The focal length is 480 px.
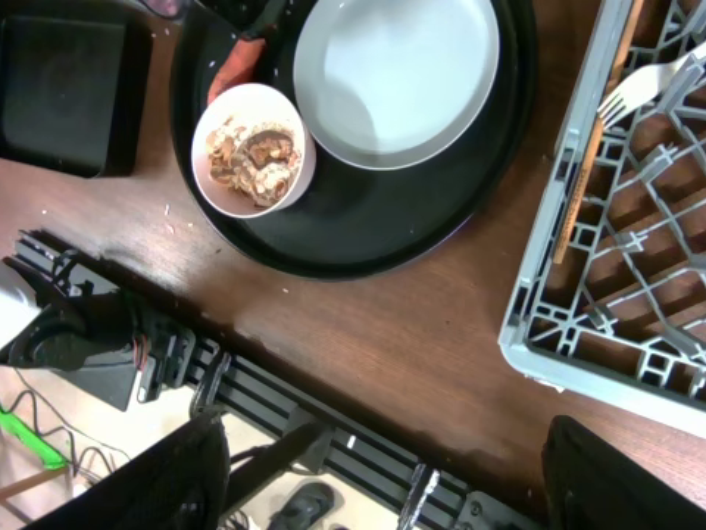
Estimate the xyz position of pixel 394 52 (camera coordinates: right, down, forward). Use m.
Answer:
(0.038, -0.191, 0.425)

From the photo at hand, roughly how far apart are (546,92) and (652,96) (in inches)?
3.14

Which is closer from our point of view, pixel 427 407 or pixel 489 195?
pixel 489 195

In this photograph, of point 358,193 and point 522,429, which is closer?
point 522,429

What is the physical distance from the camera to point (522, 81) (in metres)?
0.38

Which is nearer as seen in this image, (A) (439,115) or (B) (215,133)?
(A) (439,115)

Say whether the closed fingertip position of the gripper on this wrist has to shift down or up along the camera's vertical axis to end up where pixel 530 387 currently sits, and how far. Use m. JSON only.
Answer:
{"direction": "down", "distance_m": 0.068}

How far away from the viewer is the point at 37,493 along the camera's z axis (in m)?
1.84

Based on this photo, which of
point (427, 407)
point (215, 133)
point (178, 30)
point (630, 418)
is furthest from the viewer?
point (178, 30)

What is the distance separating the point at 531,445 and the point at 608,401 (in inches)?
3.15

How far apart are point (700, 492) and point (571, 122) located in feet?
0.97

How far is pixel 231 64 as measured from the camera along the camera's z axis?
1.490 feet

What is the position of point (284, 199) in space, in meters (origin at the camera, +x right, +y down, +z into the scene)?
(-0.059, -0.057, 0.418)

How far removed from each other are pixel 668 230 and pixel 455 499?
276 millimetres

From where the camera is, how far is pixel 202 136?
46.0 centimetres

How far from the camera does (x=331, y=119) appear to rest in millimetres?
450

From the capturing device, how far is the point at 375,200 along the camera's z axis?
0.44 metres

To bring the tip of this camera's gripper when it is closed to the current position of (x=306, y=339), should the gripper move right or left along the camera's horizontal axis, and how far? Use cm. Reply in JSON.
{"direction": "left", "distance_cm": 4.9}

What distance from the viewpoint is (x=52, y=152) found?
0.60 m

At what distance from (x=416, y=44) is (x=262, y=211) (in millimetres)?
201

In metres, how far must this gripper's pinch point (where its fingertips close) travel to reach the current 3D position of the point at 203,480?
0.03

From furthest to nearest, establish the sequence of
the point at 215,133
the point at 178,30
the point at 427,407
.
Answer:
1. the point at 178,30
2. the point at 215,133
3. the point at 427,407

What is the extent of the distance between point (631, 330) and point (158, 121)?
1.678 ft

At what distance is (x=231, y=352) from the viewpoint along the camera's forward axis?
0.49 meters

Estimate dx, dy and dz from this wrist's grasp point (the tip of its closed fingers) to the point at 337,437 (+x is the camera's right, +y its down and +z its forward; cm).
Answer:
(-1.8, 12.4, 34.5)

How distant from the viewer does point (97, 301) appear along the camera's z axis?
0.48 m

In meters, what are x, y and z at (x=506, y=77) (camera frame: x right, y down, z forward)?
(0.127, -0.154, 0.385)
